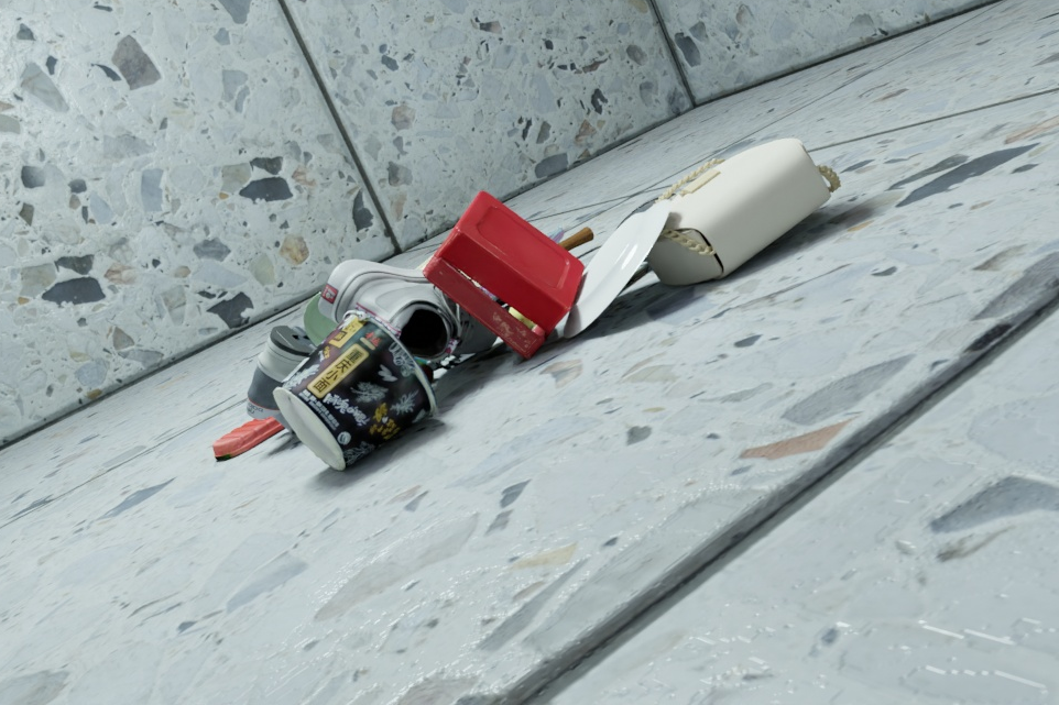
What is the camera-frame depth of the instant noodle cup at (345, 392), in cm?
100.4
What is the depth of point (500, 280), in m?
1.070
